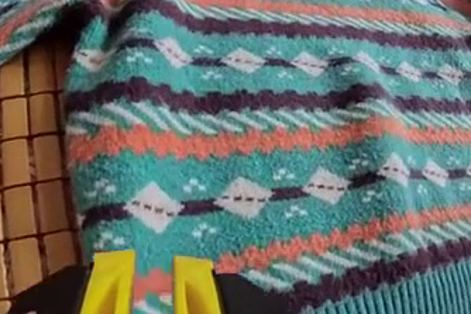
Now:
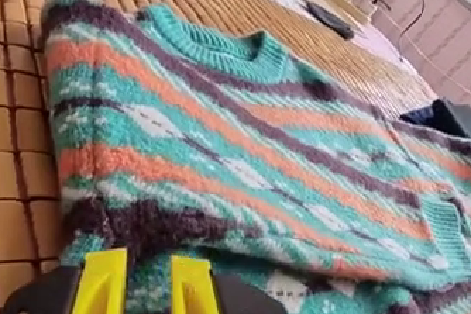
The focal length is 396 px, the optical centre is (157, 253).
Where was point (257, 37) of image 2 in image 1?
out of view
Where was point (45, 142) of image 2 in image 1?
out of view
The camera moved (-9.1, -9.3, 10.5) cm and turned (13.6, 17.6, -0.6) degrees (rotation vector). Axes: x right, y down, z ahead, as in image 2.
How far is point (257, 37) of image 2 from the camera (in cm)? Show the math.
Match in image 1: out of view, so can't triangulate
Depth ≈ 41.6 cm
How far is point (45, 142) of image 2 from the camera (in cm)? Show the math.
Match in image 1: out of view, so can't triangulate
Depth ≈ 22.2 cm
